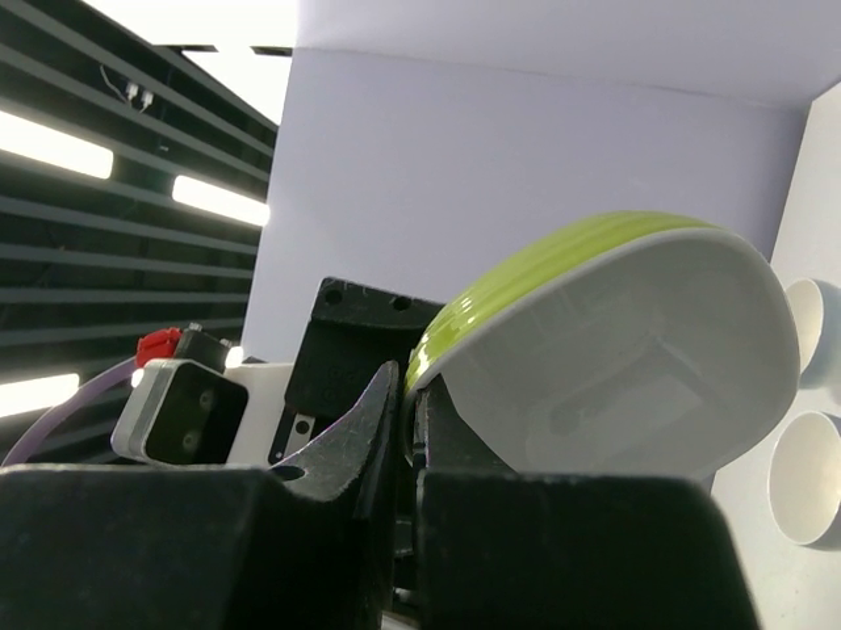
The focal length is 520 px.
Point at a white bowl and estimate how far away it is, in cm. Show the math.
Location: (804, 475)
Endpoints: (804, 412), (804, 544)
Span in pixels = 544 - 412 = 132 px
Actual span ~ 11.6 cm
Distance from the camera = focal length * actual span / span in pixels = 520 * 11.6 / 132 = 45.7 cm
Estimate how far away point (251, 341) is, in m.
0.979
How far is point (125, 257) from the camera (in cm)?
230.9
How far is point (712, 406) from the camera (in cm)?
16.6
